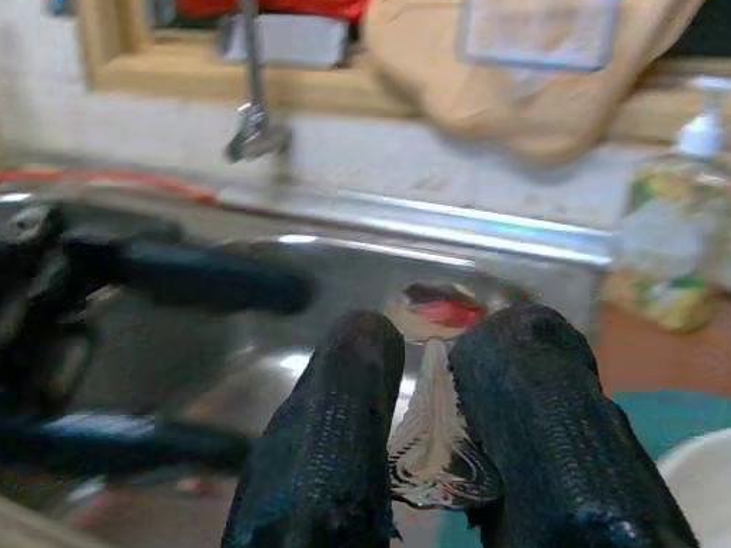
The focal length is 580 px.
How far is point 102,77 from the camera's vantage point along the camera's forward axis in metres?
0.774

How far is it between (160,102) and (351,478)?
768 mm

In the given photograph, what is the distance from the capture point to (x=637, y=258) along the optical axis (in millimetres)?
435

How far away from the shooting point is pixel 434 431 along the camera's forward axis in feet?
0.284

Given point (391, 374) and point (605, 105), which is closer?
point (391, 374)

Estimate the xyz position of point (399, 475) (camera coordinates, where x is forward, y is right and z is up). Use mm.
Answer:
(81, 5, -29)

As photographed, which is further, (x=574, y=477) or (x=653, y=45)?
(x=653, y=45)

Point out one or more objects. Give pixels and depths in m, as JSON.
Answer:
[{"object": "tap", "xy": [252, 63], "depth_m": 0.607}]

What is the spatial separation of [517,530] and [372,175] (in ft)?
1.944

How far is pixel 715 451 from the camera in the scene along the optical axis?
19.5cm

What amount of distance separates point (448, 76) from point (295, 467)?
54.8 cm

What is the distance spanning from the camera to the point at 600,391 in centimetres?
7.0

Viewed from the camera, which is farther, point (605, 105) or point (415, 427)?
point (605, 105)

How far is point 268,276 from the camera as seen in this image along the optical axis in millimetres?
207

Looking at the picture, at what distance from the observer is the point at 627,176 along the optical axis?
1.737 ft

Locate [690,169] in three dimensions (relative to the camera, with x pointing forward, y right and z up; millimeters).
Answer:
(397, 230, 74)

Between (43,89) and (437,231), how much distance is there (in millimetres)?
611

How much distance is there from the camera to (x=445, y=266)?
53.6 centimetres
